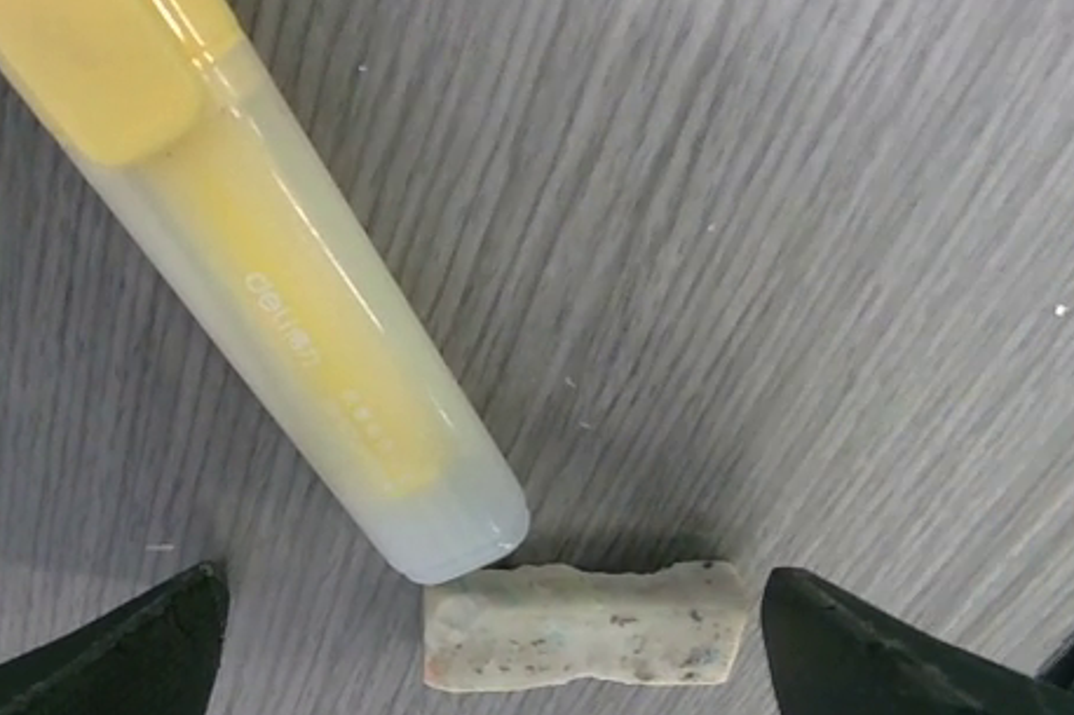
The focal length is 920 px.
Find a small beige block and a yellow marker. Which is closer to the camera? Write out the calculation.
Small beige block: pixel (587, 627), depth ≈ 15.0 cm
Yellow marker: pixel (240, 226), depth ≈ 10.3 cm
Depths: 10.3 < 15.0
Closer: yellow marker
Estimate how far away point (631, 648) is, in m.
0.154
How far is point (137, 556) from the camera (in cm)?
14.7
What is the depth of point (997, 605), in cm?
17.7
